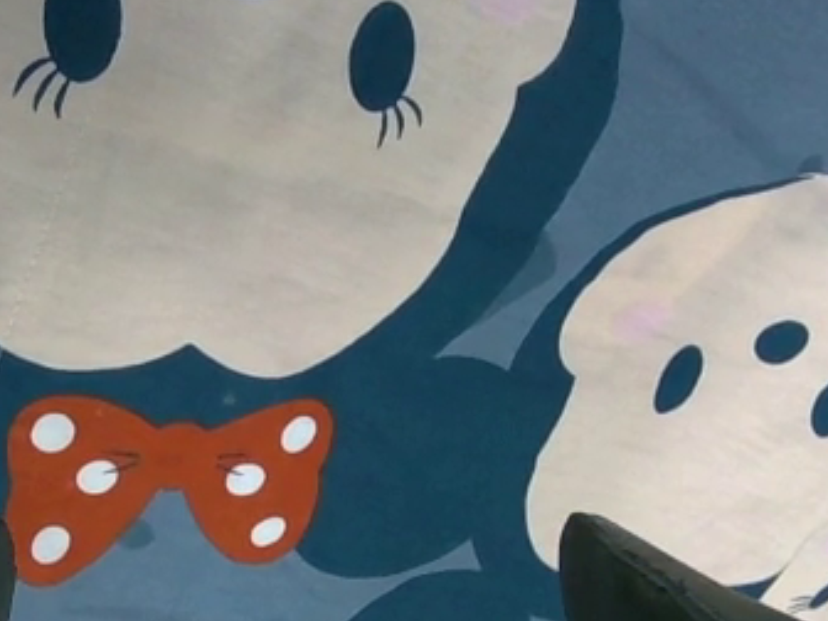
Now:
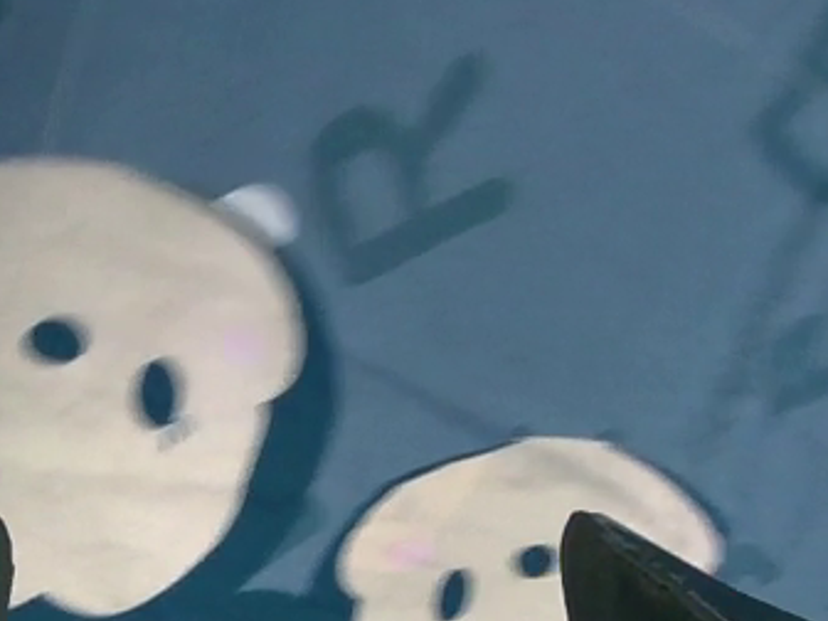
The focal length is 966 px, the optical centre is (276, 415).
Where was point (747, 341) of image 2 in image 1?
out of view
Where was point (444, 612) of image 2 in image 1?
[665, 400]
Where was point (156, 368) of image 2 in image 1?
[383, 16]
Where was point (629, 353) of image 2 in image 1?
out of view
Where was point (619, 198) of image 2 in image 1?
out of view
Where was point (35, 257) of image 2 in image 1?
out of view
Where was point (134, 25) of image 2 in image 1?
out of view
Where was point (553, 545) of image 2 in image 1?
[807, 323]
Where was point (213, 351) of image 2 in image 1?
out of view
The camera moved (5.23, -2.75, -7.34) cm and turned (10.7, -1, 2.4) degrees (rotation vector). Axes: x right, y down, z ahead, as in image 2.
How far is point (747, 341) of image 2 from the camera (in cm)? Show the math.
In image 1: out of view, so can't triangulate
Depth ≈ 32.0 cm
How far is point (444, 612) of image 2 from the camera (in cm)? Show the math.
In image 1: (665, 400)
Lens distortion: small
Corrected for the turn = (665, 400) rotated by (-10.7, 1, -2.4) degrees = (693, 565)
Parallax in x = 693 - 444 = 249 px
Pixels from centre = 693 - 276 = 417 px
Depth = (focal length * move right - pixels from centre * move ahead) / parallax = (966 * 5.23 - 417 * (-7.34)) / 249 = (5052.18 - (-3060.78)) / 249 = 8112.96 / 249 = 32.6 cm
